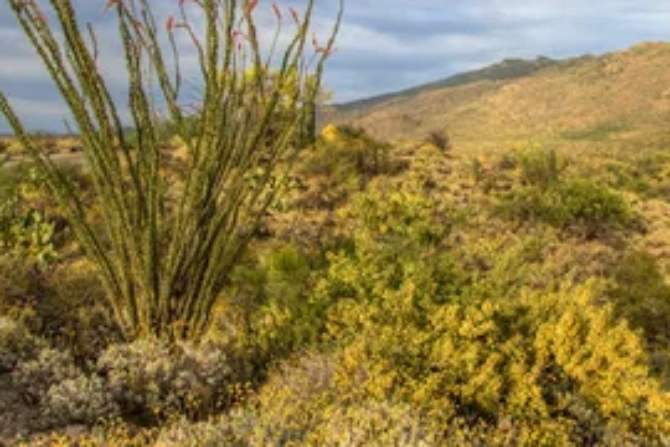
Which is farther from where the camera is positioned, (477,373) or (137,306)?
(137,306)

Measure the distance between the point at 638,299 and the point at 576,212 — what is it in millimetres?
5925

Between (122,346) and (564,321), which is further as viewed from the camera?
(122,346)

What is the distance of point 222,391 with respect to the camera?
5.99 meters

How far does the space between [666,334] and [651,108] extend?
209 feet

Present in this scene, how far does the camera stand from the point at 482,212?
14396 mm

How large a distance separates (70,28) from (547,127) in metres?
69.3

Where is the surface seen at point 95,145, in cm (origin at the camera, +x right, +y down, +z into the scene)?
(-197, -71, 650)

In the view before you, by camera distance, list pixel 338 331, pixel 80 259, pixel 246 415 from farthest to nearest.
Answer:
pixel 80 259, pixel 338 331, pixel 246 415

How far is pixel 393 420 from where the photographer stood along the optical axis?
450 cm

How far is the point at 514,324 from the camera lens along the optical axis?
18.6 ft

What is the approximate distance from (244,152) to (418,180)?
993 cm

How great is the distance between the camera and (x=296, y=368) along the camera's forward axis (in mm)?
5853

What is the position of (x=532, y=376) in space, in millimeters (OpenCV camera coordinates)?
(1425, 1096, 4904)

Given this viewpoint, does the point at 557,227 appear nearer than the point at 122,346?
No

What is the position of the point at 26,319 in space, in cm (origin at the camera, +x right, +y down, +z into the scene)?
(-282, 85, 762)

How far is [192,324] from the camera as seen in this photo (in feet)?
22.5

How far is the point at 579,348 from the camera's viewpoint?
198 inches

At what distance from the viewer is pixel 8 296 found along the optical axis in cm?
843

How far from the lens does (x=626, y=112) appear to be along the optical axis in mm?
66011

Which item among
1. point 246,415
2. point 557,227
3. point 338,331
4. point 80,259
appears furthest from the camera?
point 557,227

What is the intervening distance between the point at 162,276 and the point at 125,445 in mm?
2001

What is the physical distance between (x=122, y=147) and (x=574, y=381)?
433cm
